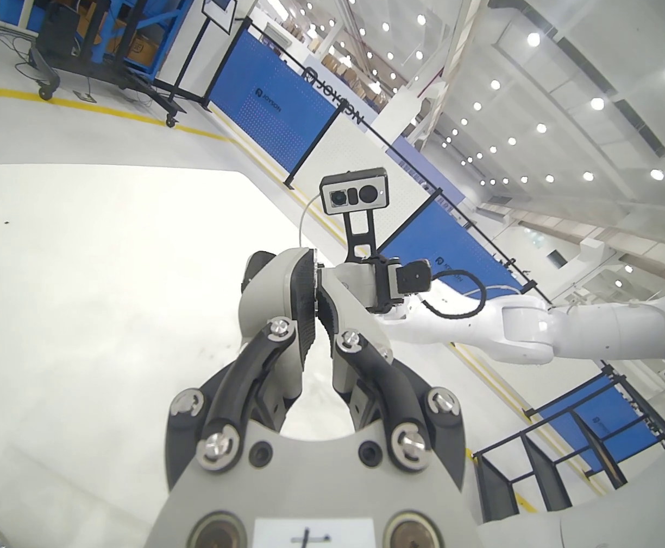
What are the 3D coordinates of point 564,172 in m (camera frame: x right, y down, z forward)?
(4.601, -2.003, 5.016)

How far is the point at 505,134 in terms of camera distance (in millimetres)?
5418

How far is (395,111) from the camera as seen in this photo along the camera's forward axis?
506.7 centimetres

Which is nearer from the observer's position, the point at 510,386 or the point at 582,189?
the point at 510,386

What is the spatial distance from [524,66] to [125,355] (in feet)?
18.978

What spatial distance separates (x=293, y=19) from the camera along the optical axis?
5.782 m

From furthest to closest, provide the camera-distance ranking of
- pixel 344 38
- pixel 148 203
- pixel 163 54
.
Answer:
pixel 344 38, pixel 163 54, pixel 148 203

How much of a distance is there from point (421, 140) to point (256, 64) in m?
4.792

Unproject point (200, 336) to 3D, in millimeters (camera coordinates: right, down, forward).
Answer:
(-164, 78, 313)

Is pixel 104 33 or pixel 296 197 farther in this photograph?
pixel 296 197

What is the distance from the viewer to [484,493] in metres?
1.678

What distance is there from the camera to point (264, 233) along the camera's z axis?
602 mm

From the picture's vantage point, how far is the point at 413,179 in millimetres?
2865

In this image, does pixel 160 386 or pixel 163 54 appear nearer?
pixel 160 386

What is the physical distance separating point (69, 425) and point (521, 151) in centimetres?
727.6

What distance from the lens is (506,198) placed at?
6.347 metres

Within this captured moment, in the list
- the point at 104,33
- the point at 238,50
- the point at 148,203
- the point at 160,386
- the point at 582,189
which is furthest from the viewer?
the point at 582,189

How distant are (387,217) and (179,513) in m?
3.187

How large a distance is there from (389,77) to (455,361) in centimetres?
631.0

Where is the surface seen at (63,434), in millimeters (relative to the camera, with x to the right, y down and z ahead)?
(-205, 123, 172)

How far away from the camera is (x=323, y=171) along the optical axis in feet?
10.118

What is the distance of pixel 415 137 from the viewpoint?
6283 mm

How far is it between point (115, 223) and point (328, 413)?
15.86 inches
